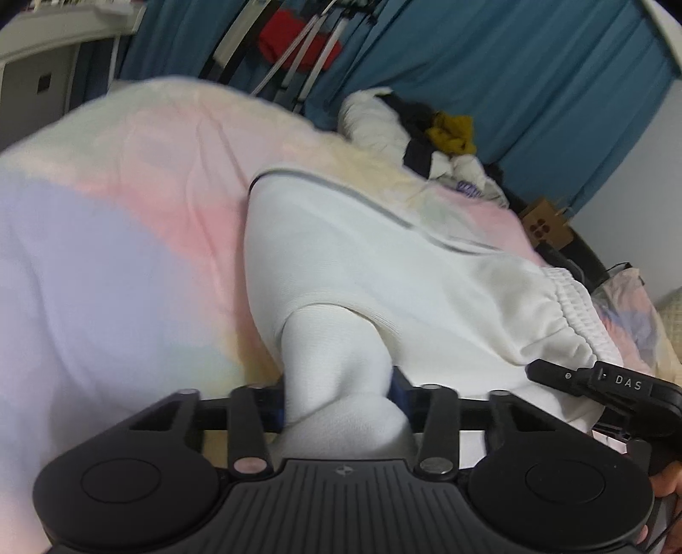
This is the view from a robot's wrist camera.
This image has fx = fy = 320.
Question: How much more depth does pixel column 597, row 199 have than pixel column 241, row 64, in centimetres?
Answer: About 53.7 centimetres further away.

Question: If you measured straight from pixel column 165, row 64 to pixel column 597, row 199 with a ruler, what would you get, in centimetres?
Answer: Around 283.0 centimetres.

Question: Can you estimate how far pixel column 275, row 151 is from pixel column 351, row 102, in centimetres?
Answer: My estimate is 93.5 centimetres.

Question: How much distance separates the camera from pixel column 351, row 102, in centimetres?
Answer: The depth is 114.9 centimetres.

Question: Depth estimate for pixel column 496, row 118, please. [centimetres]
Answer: Estimated at 144.9 centimetres.

